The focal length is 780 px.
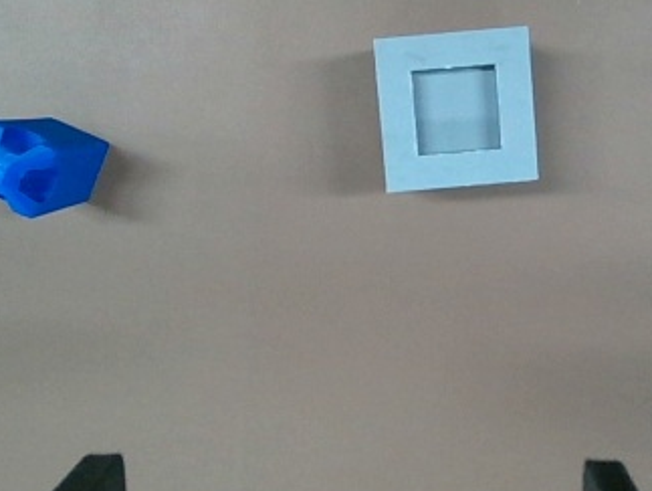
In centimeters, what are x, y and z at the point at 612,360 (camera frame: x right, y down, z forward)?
(20.6, 8.3, 54.5)

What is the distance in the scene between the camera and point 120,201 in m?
0.557

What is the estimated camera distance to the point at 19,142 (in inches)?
18.89

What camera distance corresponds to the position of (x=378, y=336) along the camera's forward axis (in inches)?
21.96

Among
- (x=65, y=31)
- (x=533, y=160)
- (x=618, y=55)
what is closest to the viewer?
(x=533, y=160)

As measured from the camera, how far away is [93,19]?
535 mm

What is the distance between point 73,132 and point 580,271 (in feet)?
1.178

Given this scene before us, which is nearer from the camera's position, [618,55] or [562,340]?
[618,55]

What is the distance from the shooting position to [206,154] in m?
0.545

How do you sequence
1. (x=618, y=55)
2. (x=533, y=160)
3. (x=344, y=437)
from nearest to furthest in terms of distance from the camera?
(x=533, y=160), (x=618, y=55), (x=344, y=437)

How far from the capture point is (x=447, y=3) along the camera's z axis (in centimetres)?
51.0

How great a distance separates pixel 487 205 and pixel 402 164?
0.103 metres

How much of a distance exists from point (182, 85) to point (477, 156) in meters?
0.213

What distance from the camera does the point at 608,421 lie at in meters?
0.553

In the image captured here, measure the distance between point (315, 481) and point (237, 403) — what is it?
8.2 cm

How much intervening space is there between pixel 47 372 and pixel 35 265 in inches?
3.06

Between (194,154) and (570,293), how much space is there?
11.00 inches

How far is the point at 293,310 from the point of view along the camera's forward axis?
56.0cm

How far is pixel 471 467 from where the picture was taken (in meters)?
0.570

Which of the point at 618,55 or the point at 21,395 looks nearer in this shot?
the point at 618,55

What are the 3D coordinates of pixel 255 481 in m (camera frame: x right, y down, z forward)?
(-0.049, 0.171, 0.586)

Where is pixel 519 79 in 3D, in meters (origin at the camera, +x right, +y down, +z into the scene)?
(0.113, -0.097, 0.440)

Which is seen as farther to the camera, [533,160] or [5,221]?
[5,221]
